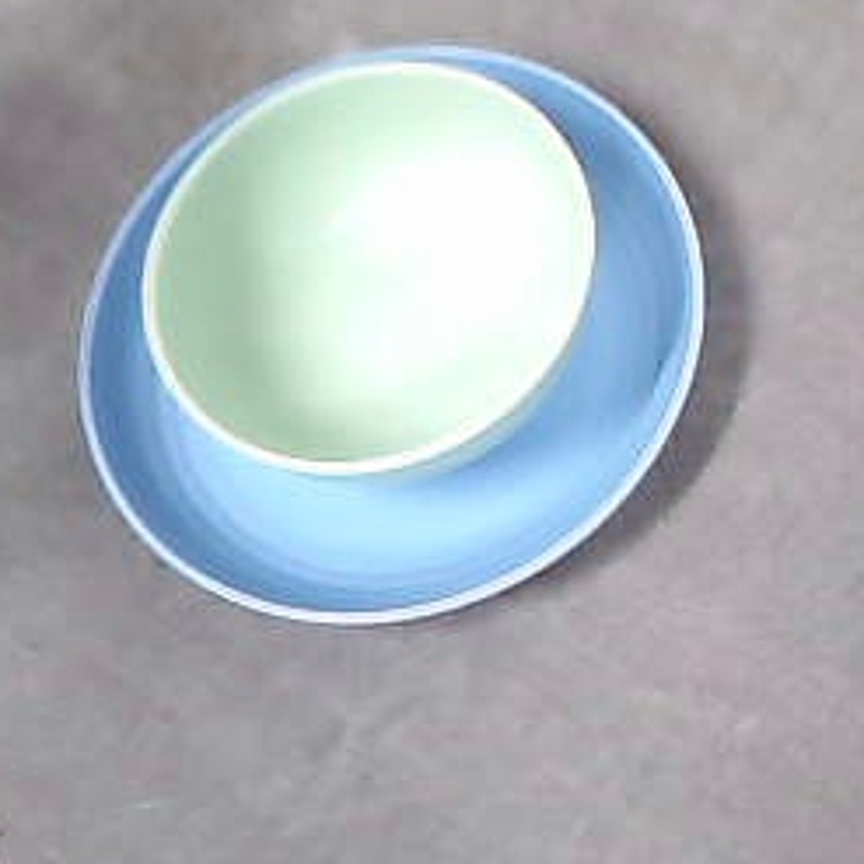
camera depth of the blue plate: 18.9 in
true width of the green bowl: 5.3 in
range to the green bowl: 20.2 in
